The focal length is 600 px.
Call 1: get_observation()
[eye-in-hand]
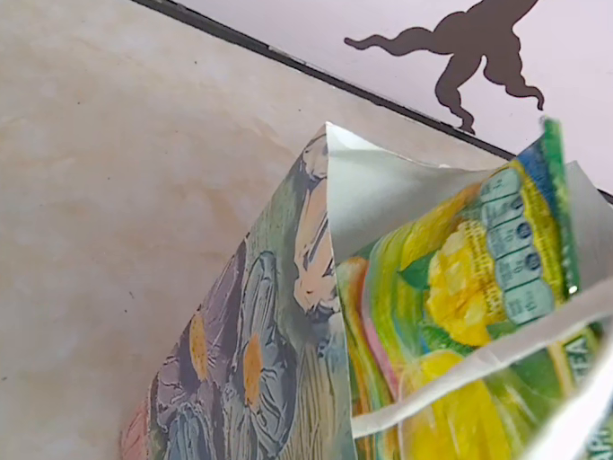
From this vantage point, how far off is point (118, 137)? about 47.7 centimetres
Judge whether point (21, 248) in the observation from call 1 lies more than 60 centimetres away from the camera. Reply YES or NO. NO
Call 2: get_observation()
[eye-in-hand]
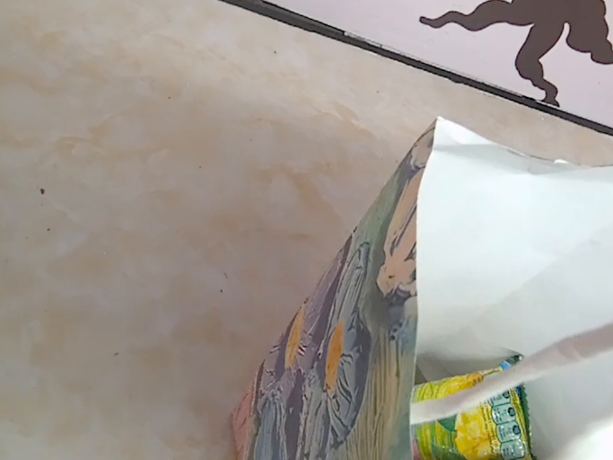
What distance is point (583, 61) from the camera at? about 65.9 centimetres
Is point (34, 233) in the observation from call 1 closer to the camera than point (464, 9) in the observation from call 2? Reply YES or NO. YES
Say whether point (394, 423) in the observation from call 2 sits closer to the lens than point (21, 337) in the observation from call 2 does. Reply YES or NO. YES
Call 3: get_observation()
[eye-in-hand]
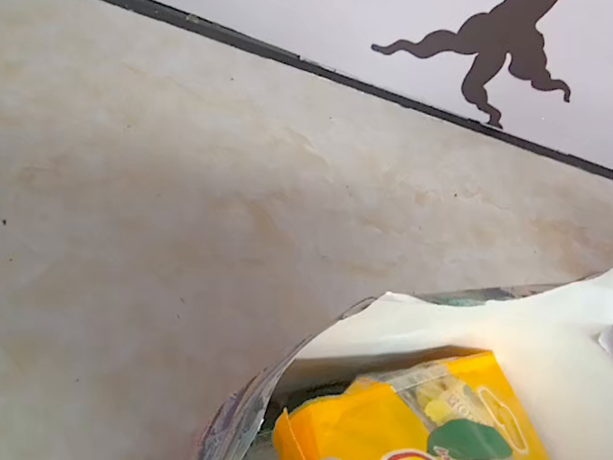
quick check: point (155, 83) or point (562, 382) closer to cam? point (562, 382)
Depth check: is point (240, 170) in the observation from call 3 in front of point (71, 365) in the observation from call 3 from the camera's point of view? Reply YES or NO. NO
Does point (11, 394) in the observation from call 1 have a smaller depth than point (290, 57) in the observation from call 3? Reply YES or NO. YES
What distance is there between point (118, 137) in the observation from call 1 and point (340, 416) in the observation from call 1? about 39.5 centimetres
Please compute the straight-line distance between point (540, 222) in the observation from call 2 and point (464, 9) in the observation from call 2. about 45.6 centimetres
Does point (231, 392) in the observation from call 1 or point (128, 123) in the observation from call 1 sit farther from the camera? point (128, 123) in the observation from call 1
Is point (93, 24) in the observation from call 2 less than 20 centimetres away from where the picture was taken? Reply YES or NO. NO
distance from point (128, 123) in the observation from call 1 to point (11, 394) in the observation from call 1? about 21.8 centimetres
